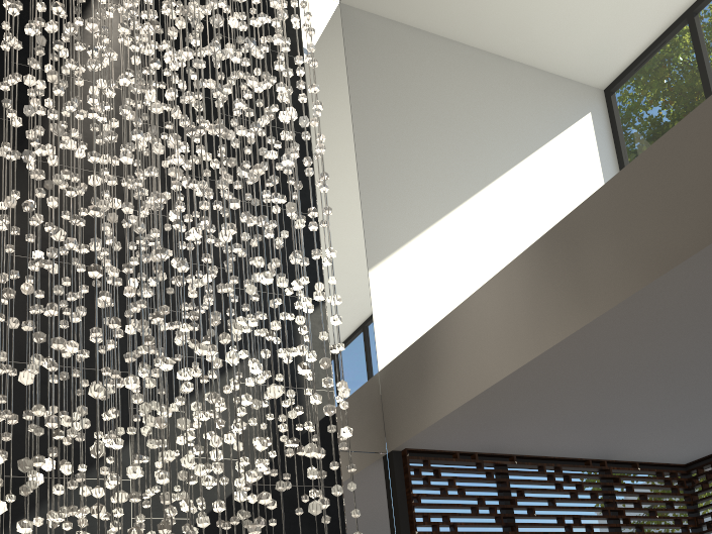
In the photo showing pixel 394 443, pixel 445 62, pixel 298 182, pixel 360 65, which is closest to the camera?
pixel 298 182

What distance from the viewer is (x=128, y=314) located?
335 cm

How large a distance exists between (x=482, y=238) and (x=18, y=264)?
2.90 meters

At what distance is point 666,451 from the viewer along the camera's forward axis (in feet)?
17.5

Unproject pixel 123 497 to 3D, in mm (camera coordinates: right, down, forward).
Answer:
(-872, 850, 3207)

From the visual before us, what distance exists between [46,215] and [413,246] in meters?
2.15

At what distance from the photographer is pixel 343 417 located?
15.8 ft

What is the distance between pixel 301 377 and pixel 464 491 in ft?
3.68

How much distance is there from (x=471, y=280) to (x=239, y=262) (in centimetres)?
156

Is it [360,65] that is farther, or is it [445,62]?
[445,62]

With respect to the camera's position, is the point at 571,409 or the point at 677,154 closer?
the point at 677,154

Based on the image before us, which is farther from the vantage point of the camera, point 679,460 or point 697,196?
point 679,460

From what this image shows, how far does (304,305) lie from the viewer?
3.41m

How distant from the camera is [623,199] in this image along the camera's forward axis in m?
3.43

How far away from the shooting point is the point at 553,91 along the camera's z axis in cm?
699

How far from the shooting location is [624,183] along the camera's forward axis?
135 inches

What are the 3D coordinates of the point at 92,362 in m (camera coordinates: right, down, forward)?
(-1.29, 0.47, 4.35)

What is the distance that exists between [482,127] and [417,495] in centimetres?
287

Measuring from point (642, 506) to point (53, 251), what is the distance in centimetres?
407

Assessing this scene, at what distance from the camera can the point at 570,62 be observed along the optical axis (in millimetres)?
6991

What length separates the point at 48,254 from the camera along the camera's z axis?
10.3 feet

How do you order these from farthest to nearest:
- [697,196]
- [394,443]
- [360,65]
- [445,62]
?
1. [445,62]
2. [360,65]
3. [394,443]
4. [697,196]

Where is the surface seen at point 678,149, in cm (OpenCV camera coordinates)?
(115, -41, 322)
